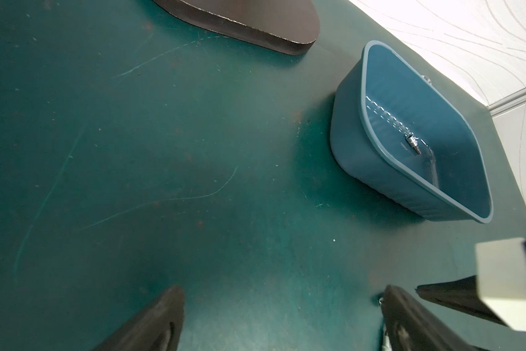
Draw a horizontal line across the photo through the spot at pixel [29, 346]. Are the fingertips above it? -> Yes.
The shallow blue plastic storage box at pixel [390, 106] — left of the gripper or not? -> No.
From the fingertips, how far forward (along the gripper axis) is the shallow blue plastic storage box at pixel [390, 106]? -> Around 26.5 centimeters.
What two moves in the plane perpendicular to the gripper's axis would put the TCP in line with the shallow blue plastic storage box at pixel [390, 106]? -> 15.8 centimeters right / 4.0 centimeters up.
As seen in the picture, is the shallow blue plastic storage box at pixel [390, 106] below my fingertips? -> No.
